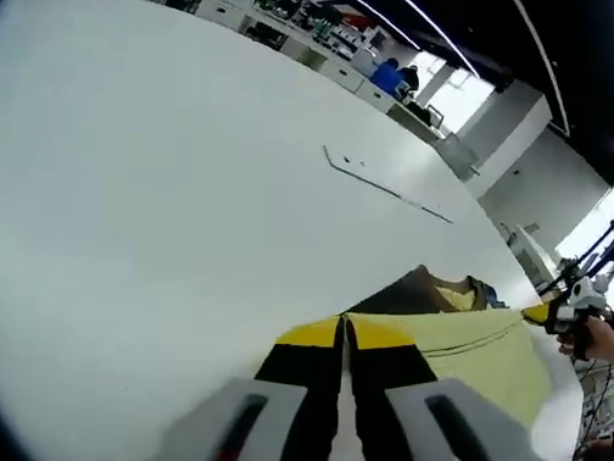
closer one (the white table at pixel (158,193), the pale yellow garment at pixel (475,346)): white table
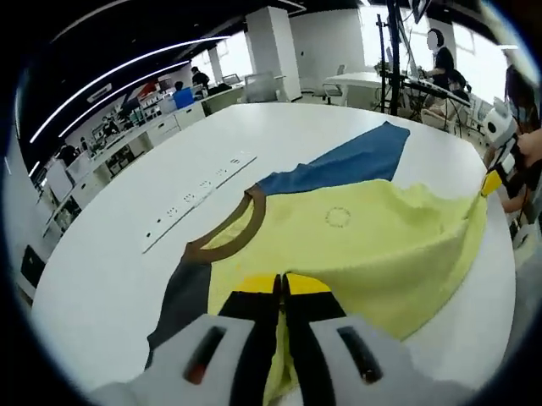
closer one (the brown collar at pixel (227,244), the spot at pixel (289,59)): brown collar at pixel (227,244)
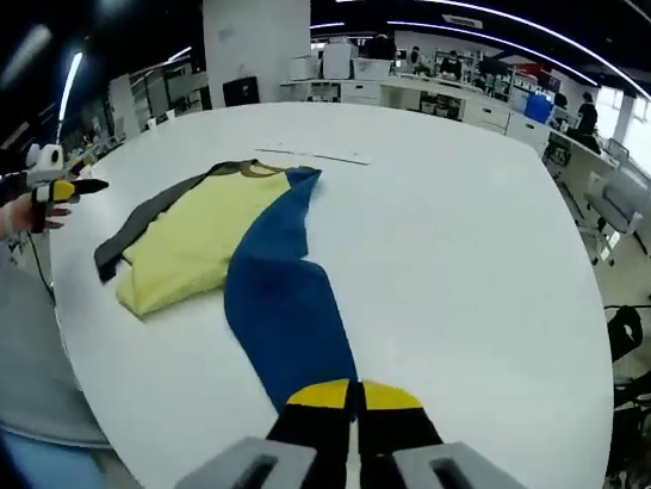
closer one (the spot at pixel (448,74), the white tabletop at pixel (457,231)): white tabletop at pixel (457,231)
